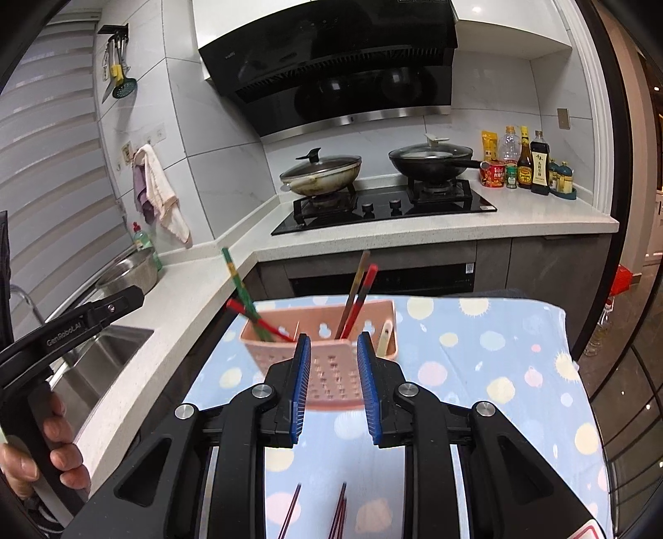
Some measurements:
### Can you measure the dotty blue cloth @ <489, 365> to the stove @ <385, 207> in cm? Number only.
65.8

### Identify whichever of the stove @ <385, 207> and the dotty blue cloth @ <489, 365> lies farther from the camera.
stove

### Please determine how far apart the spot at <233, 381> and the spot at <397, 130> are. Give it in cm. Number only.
114.5

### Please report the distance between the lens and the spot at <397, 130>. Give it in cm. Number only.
100.6

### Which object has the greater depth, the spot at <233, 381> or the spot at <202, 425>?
spot at <233, 381>

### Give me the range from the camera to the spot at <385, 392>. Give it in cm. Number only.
7.7

